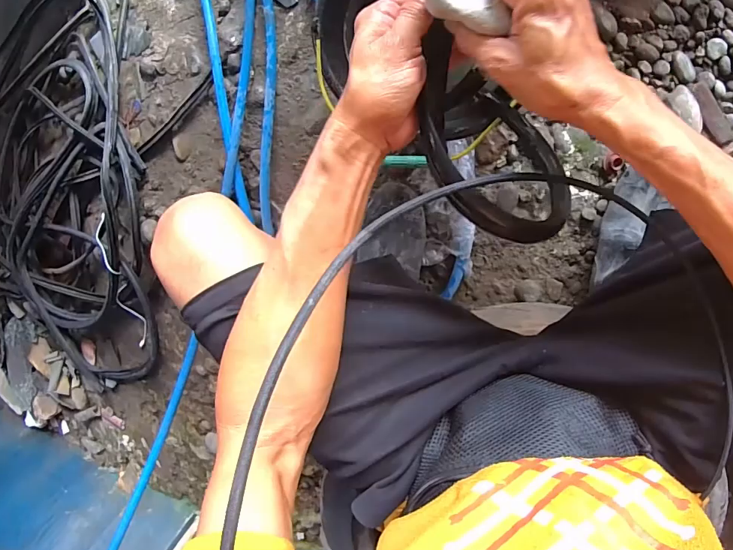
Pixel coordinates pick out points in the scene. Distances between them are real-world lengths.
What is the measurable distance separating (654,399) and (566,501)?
13.9cm

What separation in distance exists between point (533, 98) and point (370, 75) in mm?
100

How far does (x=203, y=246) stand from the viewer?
336mm

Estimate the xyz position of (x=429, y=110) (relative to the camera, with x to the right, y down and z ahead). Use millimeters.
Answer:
(40, -112, 297)

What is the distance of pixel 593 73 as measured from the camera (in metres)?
0.22

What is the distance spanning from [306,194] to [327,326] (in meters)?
0.09

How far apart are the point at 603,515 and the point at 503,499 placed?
6.4 cm

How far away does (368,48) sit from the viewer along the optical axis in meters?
0.26

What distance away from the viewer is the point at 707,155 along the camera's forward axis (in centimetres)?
20.3

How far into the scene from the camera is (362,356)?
386 millimetres

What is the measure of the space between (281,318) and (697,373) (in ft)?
1.00

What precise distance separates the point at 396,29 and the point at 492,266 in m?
0.51

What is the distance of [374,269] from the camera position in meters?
0.43

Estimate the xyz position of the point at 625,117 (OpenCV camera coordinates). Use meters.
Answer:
(0.139, -0.088, 0.214)

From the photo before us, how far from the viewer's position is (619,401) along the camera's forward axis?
13.15 inches

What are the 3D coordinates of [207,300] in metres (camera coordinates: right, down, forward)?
(-0.124, 0.020, 0.343)

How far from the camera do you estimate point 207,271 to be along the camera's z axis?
1.099 ft

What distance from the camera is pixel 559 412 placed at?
1.103 ft
